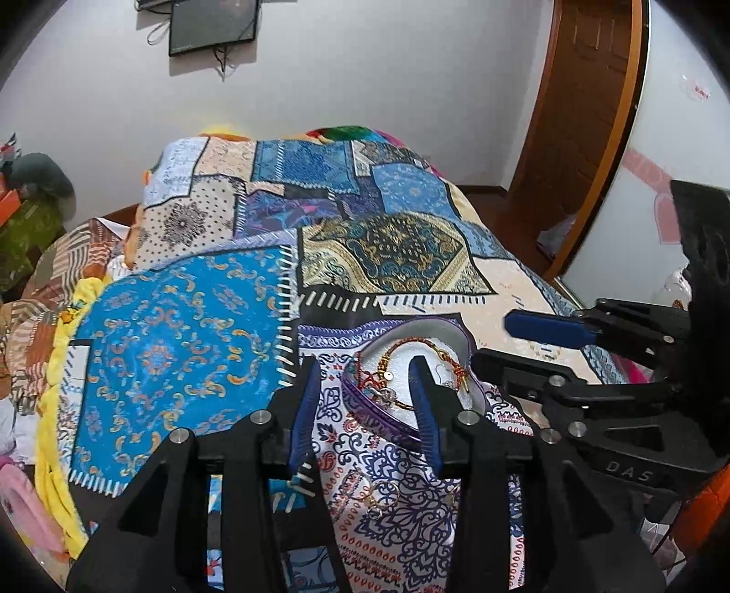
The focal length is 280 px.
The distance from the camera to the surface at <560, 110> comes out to 124 cm.
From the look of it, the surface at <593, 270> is 95 cm from the camera.
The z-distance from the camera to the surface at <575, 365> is 25 cm.
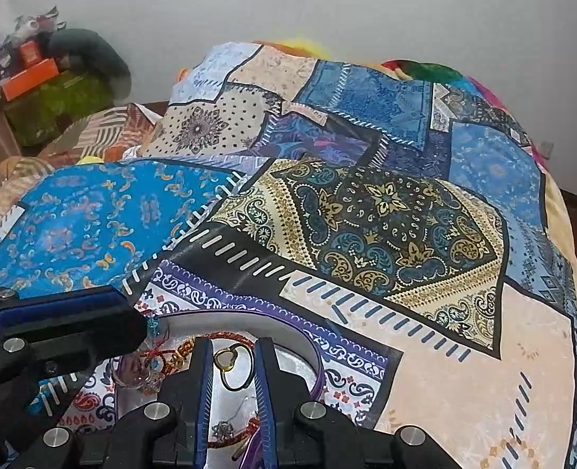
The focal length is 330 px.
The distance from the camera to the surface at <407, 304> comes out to 21 cm.
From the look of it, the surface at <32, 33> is 96 cm from the camera.
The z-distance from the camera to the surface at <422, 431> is 7 cm.
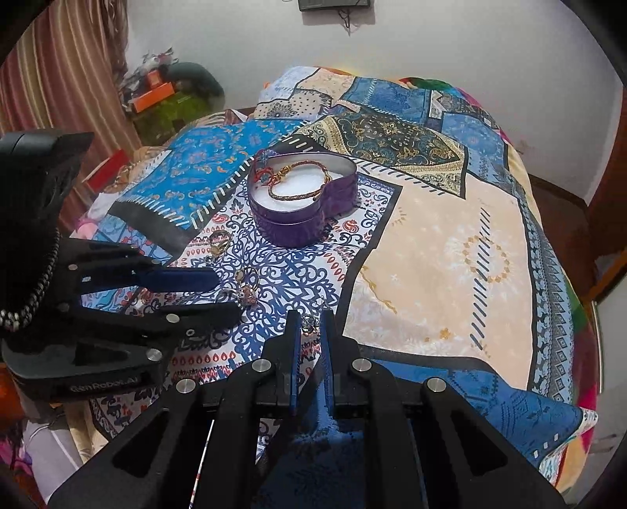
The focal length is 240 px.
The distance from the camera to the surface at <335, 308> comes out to 14 cm.
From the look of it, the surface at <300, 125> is 33 cm from the camera.
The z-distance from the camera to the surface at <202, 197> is 24 cm.
